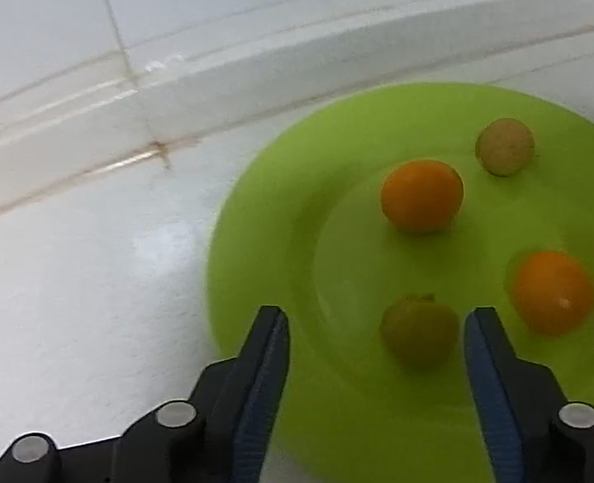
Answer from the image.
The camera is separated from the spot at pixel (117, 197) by 27.2 centimeters.
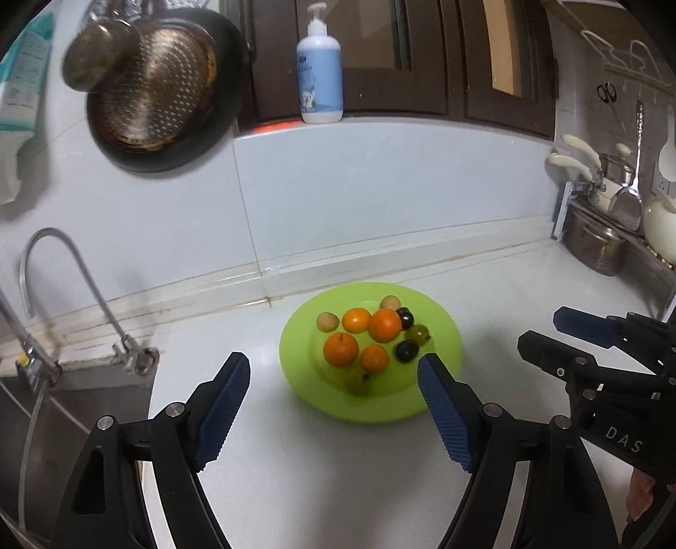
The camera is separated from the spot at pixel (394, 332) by 30.3 centimeters.
